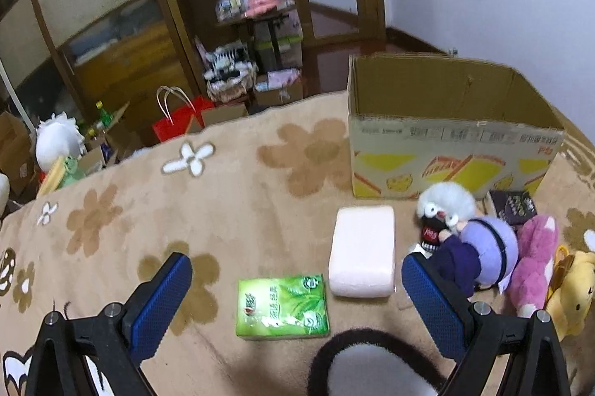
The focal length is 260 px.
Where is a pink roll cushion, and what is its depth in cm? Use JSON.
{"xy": [363, 251], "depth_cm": 18.6}
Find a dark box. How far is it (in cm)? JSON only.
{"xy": [514, 206], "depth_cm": 20.1}
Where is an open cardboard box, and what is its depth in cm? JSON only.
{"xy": [454, 144], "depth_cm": 19.6}
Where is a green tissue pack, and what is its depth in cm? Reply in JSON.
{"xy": [282, 307], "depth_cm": 18.4}
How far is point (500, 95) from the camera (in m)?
0.262
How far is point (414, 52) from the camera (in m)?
1.653
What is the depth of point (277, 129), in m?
0.391
